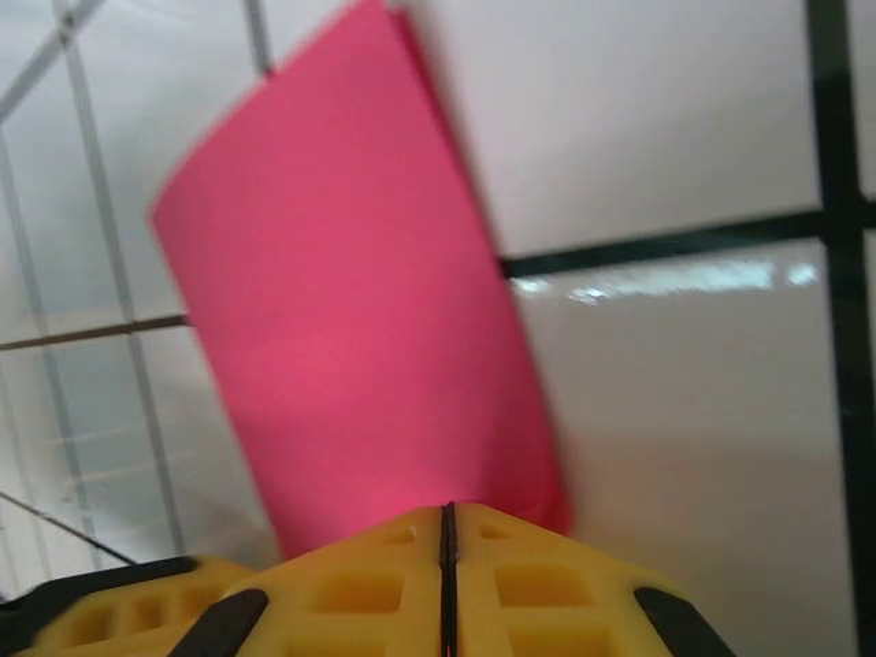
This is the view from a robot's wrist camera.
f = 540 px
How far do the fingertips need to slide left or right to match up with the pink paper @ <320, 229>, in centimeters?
left by 2.7 centimeters
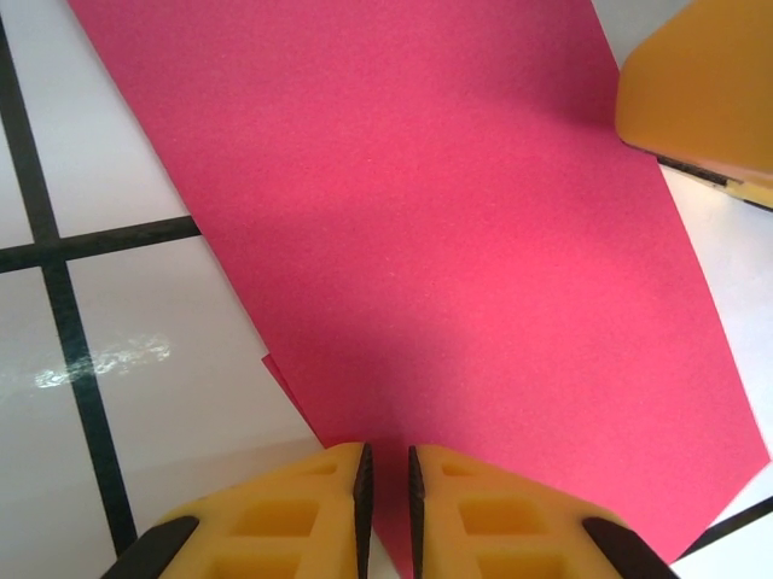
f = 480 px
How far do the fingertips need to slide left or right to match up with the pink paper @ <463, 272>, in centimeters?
right by 1.5 centimeters
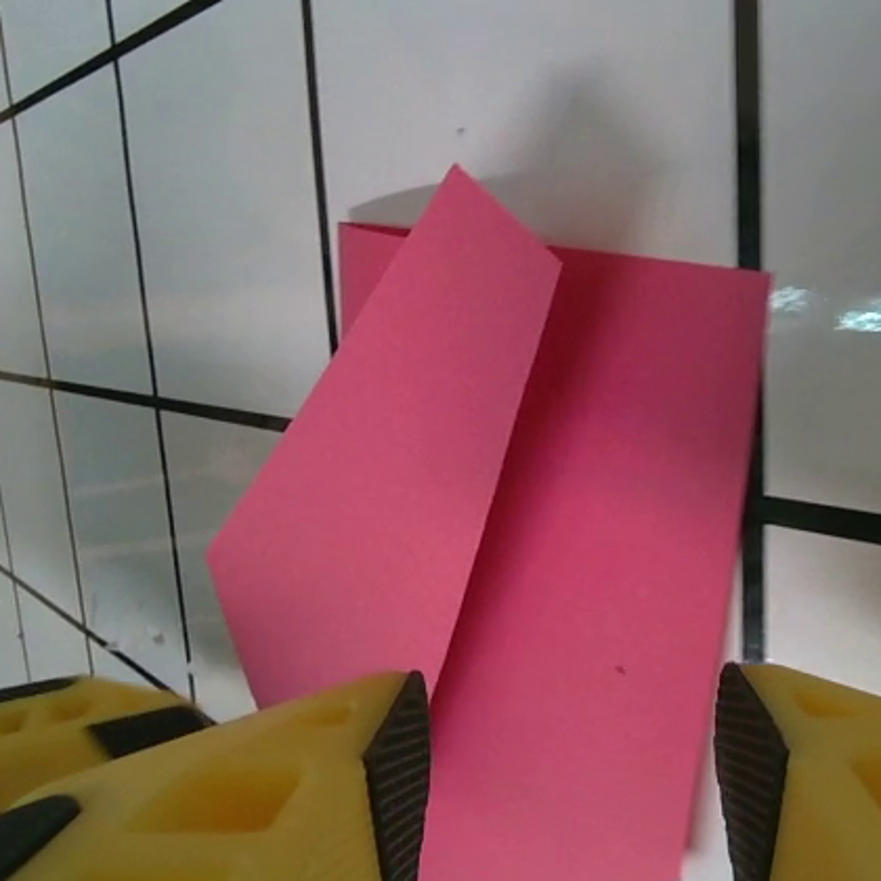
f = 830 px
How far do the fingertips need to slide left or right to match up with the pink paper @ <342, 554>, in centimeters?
left by 3.8 centimeters
